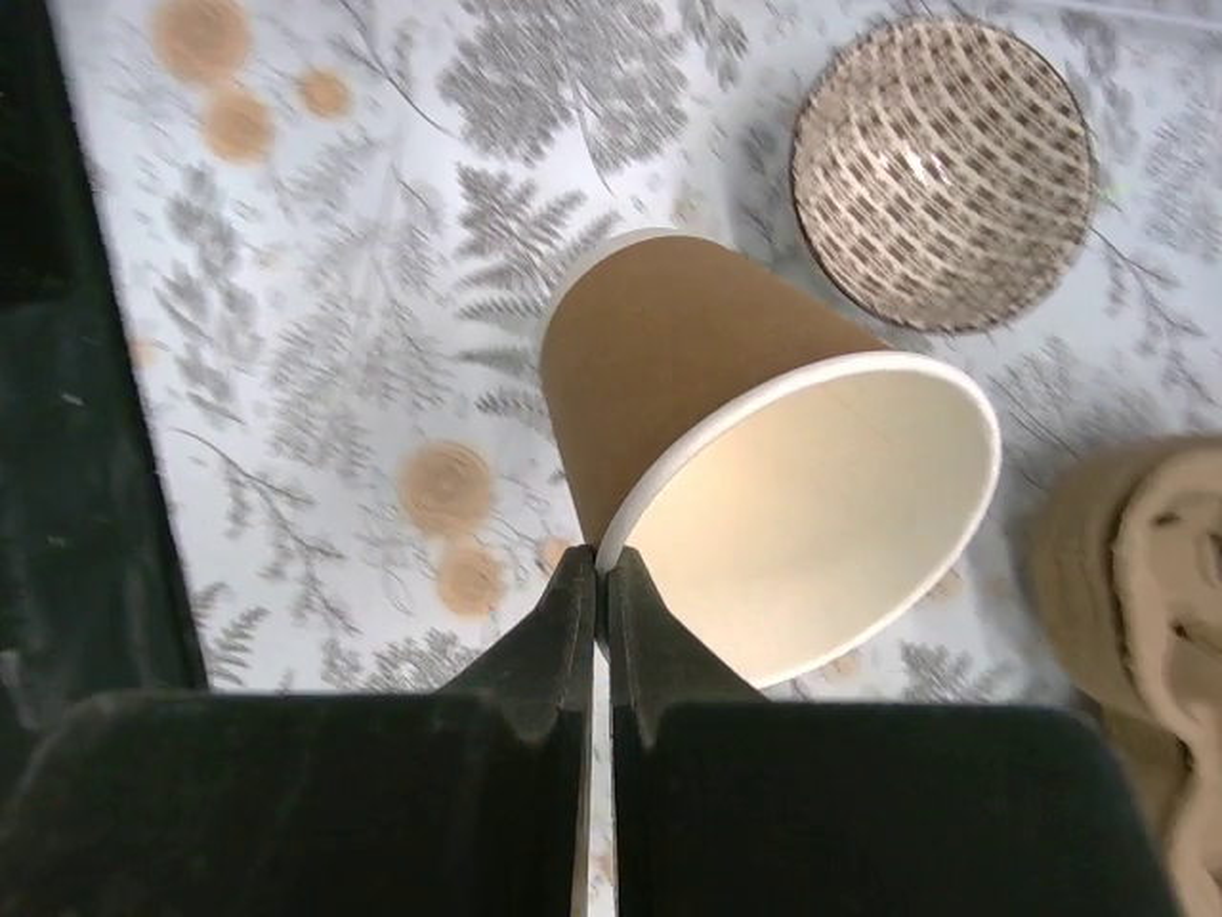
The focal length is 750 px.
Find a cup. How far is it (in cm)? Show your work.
Pixel: (795, 472)
Opposite edges: (541, 361), (944, 574)
Size in the image = √((944 - 541)² + (574 - 361)²) = 456 px
True size ≈ 10.7 cm
Distance = focal length × true size / size in the image = 750 × 10.7 / 456 = 17.6 cm
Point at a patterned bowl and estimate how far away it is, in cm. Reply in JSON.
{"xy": [944, 163], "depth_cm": 31.9}
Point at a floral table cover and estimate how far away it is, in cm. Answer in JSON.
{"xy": [350, 190], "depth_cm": 31.6}
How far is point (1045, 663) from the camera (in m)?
0.342
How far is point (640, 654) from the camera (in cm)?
9.0
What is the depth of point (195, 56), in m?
0.311
